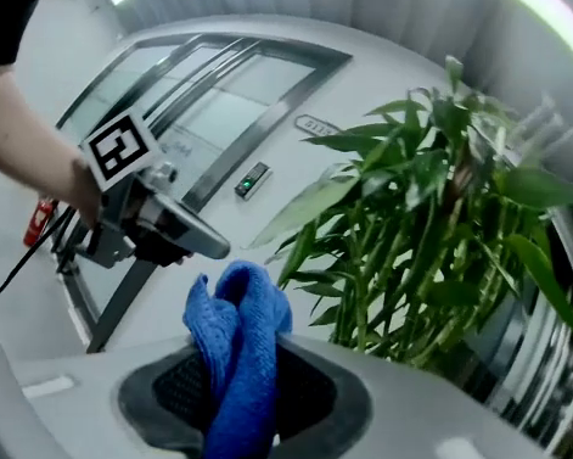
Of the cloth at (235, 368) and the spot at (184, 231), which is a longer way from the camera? the spot at (184, 231)
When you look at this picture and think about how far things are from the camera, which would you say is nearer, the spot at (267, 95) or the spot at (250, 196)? the spot at (250, 196)
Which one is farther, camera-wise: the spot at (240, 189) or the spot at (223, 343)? the spot at (240, 189)
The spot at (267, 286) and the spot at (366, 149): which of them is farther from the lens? the spot at (366, 149)
